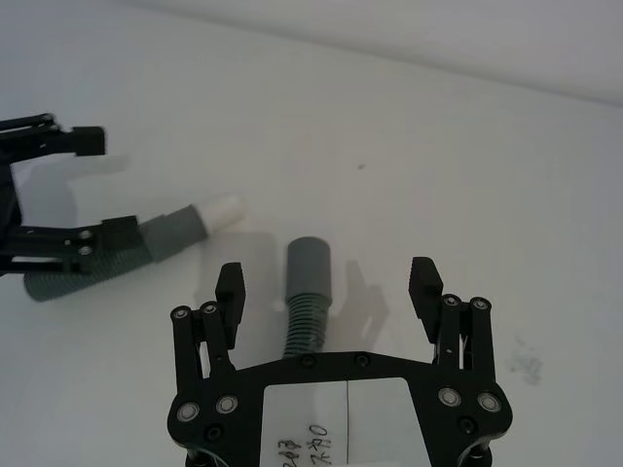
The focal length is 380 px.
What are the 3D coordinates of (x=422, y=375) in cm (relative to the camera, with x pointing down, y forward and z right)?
(4.2, 11.3, 3.2)

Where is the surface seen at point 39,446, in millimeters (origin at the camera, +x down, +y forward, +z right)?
(100, 179, -129)

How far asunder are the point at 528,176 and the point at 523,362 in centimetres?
14.2

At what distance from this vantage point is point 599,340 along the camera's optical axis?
218 millimetres

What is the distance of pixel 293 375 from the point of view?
0.113m

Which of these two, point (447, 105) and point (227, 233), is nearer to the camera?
point (227, 233)

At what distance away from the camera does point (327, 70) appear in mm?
351

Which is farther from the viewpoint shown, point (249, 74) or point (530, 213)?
point (249, 74)

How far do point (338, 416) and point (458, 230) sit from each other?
0.185m

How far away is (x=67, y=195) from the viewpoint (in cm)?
25.8

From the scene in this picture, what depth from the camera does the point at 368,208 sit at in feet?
0.855

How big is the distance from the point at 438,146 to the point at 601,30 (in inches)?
6.96

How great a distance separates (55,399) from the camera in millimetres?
190

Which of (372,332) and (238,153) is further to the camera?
(238,153)

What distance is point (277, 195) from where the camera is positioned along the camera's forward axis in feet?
0.864

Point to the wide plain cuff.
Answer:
(309,262)

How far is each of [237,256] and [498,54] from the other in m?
0.308

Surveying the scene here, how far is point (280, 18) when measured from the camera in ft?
1.265
